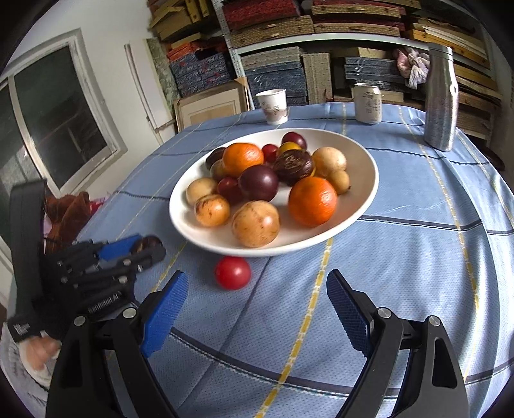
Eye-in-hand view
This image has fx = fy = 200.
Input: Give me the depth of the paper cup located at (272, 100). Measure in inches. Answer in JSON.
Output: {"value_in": 15.8}
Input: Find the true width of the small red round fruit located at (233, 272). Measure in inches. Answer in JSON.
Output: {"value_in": 1.2}
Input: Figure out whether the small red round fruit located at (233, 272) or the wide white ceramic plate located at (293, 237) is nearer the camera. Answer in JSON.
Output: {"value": "small red round fruit"}
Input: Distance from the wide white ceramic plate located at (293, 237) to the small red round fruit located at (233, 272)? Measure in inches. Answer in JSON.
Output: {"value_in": 2.5}
